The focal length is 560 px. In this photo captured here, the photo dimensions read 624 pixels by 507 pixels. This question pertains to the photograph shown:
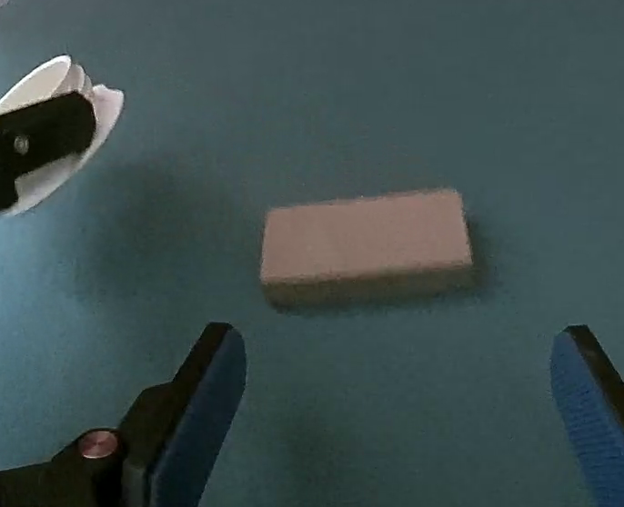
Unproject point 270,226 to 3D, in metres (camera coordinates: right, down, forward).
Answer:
(-0.012, -0.008, 0.168)

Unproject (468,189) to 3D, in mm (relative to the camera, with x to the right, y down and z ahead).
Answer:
(51, -20, 177)

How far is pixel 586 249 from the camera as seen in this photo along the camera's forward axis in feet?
0.498

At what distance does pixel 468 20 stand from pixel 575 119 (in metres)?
0.082

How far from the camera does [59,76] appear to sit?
0.586 ft

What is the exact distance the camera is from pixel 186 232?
196 millimetres

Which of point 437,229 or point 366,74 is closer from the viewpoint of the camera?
point 437,229

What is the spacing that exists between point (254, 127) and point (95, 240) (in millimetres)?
77

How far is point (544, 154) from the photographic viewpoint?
0.177 metres

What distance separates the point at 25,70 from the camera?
1.053 feet

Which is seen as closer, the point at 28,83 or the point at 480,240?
the point at 480,240

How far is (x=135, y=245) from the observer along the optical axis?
0.198m

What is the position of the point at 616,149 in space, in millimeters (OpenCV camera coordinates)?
(104, -34, 170)

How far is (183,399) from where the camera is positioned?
9.2 cm

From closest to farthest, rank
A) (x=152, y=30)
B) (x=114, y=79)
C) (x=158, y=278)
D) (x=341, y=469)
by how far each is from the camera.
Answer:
(x=341, y=469), (x=158, y=278), (x=114, y=79), (x=152, y=30)

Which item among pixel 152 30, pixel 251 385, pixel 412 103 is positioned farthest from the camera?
pixel 152 30

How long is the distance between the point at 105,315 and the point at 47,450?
0.165 feet

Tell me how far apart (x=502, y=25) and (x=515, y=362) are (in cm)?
16.1

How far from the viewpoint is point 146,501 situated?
7.1cm

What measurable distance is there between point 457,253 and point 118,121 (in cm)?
17.9

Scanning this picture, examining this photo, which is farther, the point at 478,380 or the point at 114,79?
the point at 114,79

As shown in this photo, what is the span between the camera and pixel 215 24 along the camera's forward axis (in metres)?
0.286

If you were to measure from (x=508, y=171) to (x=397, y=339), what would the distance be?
0.070m
